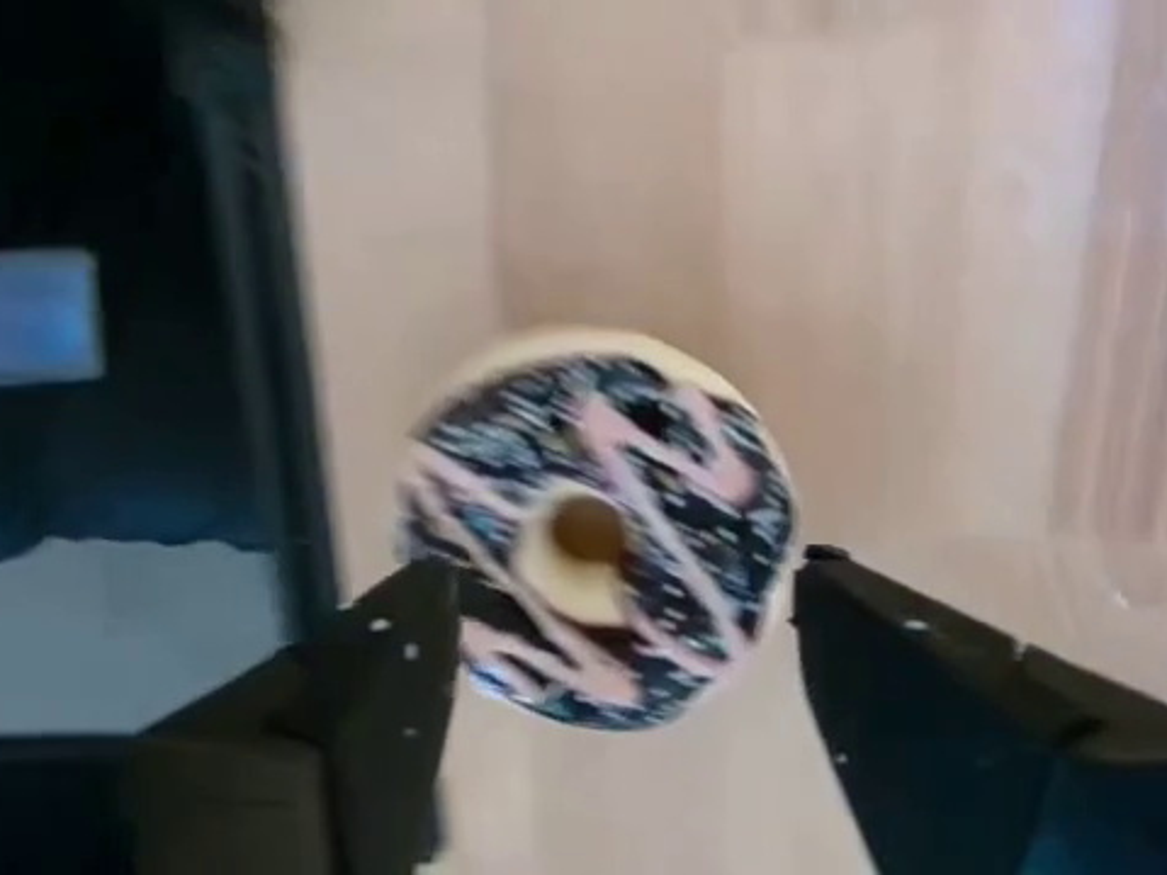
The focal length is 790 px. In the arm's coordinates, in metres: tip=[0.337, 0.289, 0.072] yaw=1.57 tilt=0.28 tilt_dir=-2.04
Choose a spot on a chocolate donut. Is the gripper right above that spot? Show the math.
Chocolate donut: at (587, 416)
Where the gripper would land: (660, 491)
Offset right in the picture ≈ -0.014 m
Offset up in the picture ≈ 0.014 m
Picture right, in the arm's axes = (cos(yaw), sin(yaw)) = (cos(1.57), sin(1.57)) = (0.001, 1.000)
Picture up, in the arm's axes = (-sin(yaw), cos(yaw)) = (-1.000, 0.001)
Move = offset right · picture right + offset up · picture up = -0.014 · (0.001, 1.000) + 0.014 · (-1.000, 0.001) = (-0.014, -0.014) m
Goal = tip + move = (0.337, 0.289) + (-0.014, -0.014) = (0.323, 0.275) m
Distance to move = √((-0.014)² + (-0.014)²) = 0.01980 m
Lined up (within 0.02 m)? 0.01980 < 0.02, so yes
